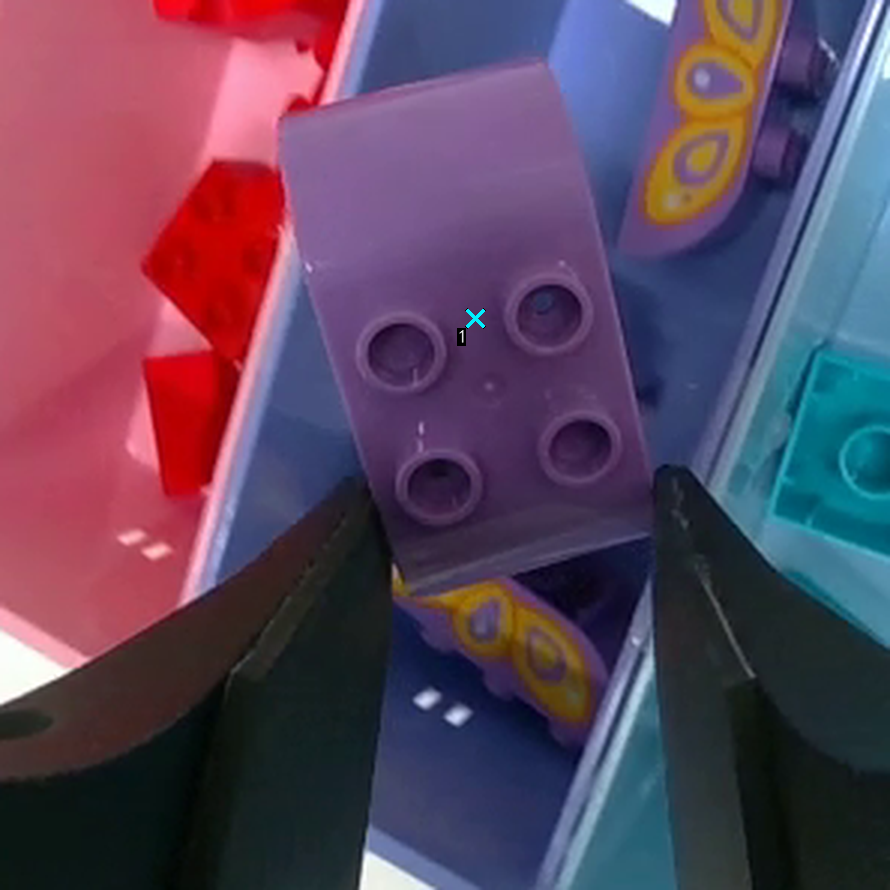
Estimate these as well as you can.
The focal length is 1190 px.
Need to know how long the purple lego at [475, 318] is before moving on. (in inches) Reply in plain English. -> The longest visible dimension of the purple lego at [475, 318] is 2.2 inches.
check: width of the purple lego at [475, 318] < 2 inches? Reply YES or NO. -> YES.
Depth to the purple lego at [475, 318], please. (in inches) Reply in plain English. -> From the look of it, the purple lego at [475, 318] is 4.8 inches from the camera.
